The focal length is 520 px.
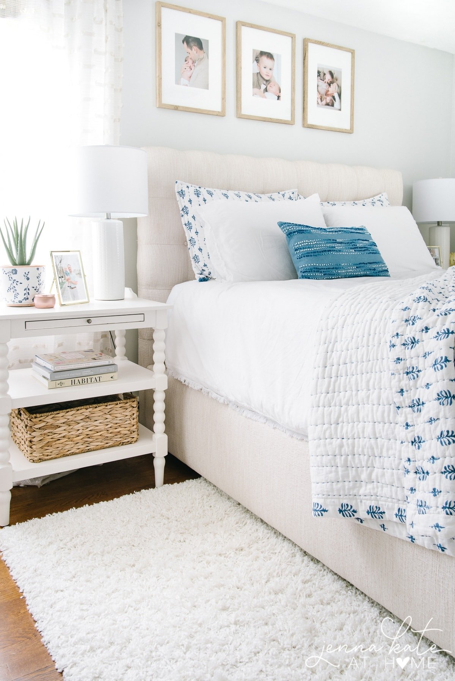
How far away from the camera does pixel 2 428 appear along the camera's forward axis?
1.71 m

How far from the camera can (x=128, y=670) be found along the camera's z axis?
1.13 m

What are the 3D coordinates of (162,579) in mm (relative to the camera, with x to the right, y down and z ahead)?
(-180, 663, 1448)

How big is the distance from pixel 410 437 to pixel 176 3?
245 cm

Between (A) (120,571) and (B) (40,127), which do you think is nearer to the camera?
(A) (120,571)

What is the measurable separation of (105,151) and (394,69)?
2413 millimetres

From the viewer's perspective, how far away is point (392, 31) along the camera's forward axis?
129 inches

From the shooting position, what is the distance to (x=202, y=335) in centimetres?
199

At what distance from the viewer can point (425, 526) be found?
1037 millimetres

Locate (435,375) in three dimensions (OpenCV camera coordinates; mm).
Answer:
(411, 70, 1032)

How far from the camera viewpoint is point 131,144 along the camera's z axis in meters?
2.51

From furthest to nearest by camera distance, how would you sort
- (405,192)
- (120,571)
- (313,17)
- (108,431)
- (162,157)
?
(405,192)
(313,17)
(162,157)
(108,431)
(120,571)

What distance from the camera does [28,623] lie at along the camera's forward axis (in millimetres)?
1289

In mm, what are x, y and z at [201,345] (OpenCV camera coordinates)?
(-101, 18, 2002)

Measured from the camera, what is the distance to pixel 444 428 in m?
1.01

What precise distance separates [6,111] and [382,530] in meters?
2.05

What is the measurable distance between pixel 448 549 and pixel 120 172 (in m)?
1.62

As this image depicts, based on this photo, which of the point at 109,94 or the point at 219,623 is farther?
the point at 109,94

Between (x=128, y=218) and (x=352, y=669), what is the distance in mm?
2059

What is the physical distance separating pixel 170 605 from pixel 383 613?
1.76 ft

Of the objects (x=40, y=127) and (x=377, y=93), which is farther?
(x=377, y=93)

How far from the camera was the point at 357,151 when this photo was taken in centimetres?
335

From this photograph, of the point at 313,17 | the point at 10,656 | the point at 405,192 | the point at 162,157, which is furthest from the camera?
the point at 405,192
